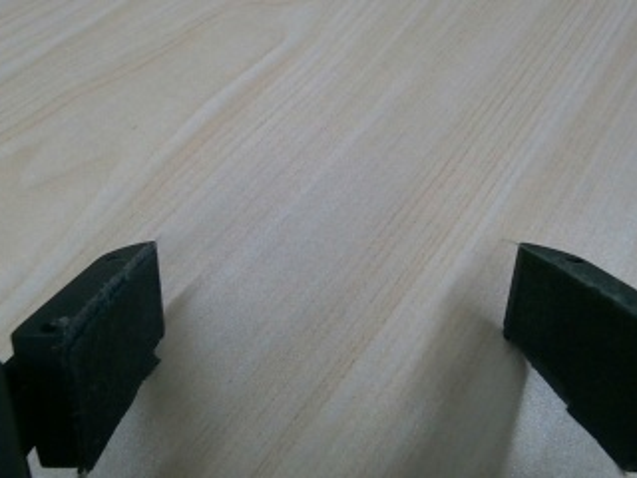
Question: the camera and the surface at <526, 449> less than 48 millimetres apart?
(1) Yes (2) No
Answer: (2)

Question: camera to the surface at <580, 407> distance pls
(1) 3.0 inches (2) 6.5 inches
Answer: (1)

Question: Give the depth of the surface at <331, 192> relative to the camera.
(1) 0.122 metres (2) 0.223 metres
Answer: (1)

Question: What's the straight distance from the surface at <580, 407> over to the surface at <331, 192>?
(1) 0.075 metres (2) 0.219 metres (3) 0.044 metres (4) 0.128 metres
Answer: (1)

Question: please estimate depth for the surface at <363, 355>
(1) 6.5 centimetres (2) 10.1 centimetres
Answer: (2)

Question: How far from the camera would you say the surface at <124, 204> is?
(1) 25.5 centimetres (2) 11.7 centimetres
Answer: (2)

